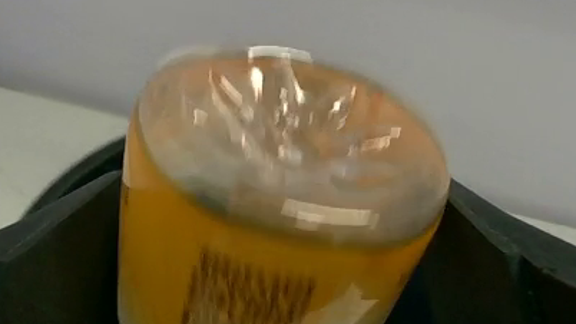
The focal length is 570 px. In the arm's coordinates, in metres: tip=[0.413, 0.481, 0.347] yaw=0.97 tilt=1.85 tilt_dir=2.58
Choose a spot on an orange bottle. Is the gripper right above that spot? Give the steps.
Orange bottle: pixel (261, 248)
Where the gripper would land: (270, 182)
Error right in the image ≈ -0.003 m
Error up in the image ≈ -0.049 m
Image right, in the arm's axes = (cos(yaw), sin(yaw)) = (cos(0.97), sin(0.97)) = (0.565, 0.825)
Image up, in the arm's axes = (-sin(yaw), cos(yaw)) = (-0.825, 0.565)
Move = error right * image right + error up * image up = -0.003 * (0.565, 0.825) + (-0.049) * (-0.825, 0.565) = (0.039, -0.030) m
Target = tip + move = (0.413, 0.481) + (0.039, -0.030) = (0.452, 0.451) m
Length of the move = sqrt(0.039^2 + (-0.030)^2) = 0.049 m
Lined up (within 0.02 m)? 0.049 >= 0.02, so no
